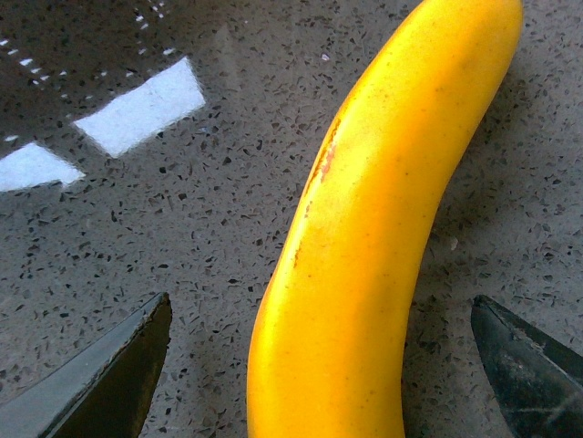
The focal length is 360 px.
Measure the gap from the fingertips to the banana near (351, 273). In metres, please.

0.029

